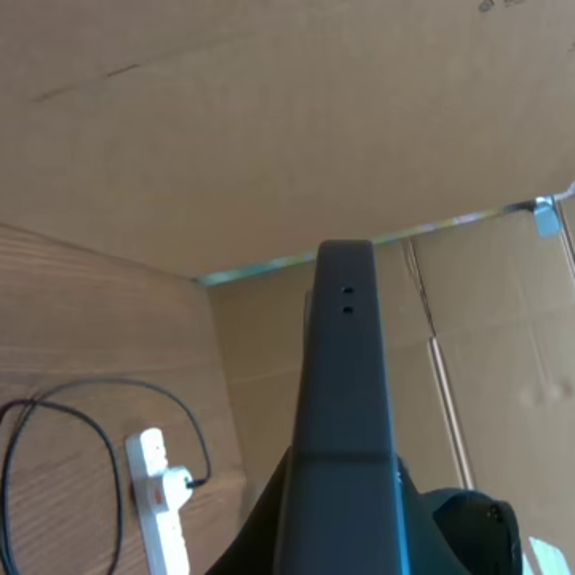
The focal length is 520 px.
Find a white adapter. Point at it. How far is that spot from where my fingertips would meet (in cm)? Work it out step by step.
Where the fingertips would meet: pixel (345, 472), depth ≈ 9.5 cm
White adapter: pixel (163, 489), depth ≈ 65.4 cm
Forward = object depth − fingertip depth = 65.4 − 9.5 = 55.9 cm
Right of the fingertips ≈ -23.6 cm
Down from the fingertips ≈ 22.1 cm
Straight-line distance = √(forward² + right² + down²) = √(55.9² + (-23.6)² + 22.1²) = 64.6 cm
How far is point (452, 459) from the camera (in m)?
1.02
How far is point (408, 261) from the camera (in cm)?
106.8
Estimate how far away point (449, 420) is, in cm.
102.7
